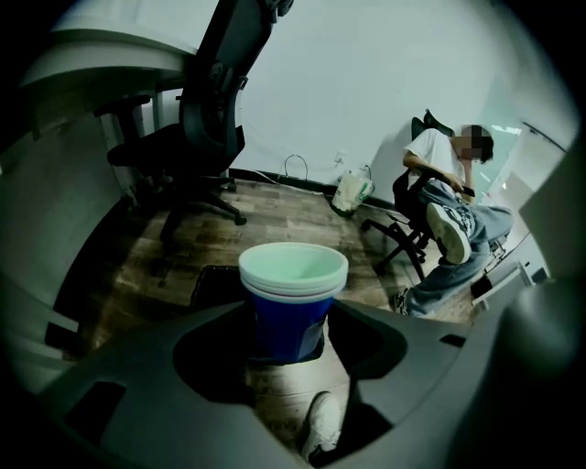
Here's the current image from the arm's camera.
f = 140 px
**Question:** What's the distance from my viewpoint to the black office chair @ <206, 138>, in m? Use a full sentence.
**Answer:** Measured from the camera, the black office chair @ <206, 138> is 0.350 m away.

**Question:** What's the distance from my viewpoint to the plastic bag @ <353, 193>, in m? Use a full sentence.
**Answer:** Measured from the camera, the plastic bag @ <353, 193> is 0.939 m away.

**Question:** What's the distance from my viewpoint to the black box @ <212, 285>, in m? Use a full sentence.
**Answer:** Measured from the camera, the black box @ <212, 285> is 0.272 m away.

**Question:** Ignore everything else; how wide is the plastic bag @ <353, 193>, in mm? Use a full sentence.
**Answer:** The plastic bag @ <353, 193> is approximately 239 mm in width.

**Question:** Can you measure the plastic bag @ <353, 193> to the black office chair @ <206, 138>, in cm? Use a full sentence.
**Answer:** The distance of the plastic bag @ <353, 193> from the black office chair @ <206, 138> is about 93.5 cm.

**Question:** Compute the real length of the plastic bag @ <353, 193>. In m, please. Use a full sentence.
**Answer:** The length of the plastic bag @ <353, 193> is about 0.338 m.

